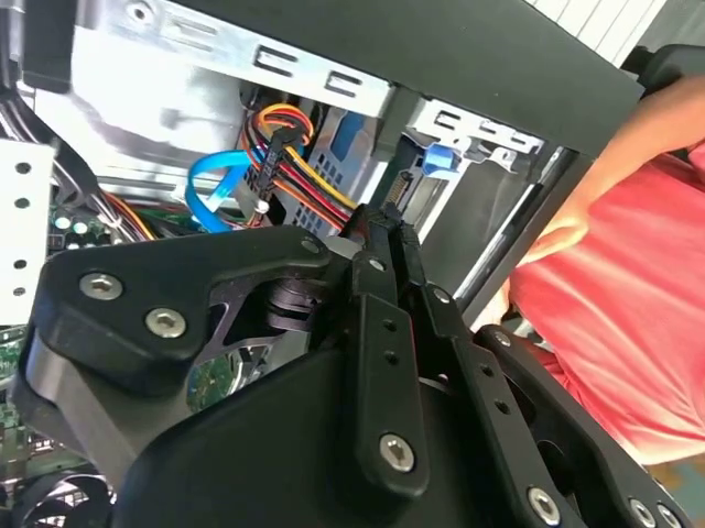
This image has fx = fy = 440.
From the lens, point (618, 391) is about 66.2 centimetres away.
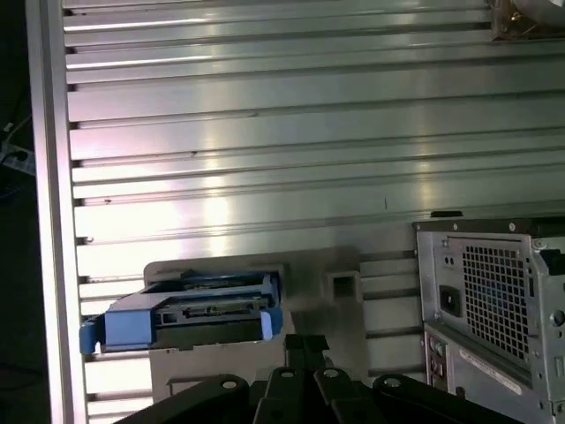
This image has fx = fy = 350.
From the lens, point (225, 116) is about 36.7 centimetres away.
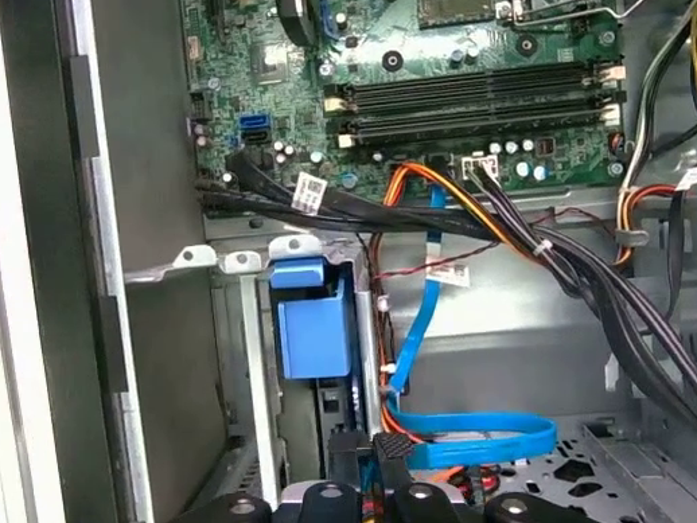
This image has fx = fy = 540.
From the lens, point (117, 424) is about 17.2 centimetres away.
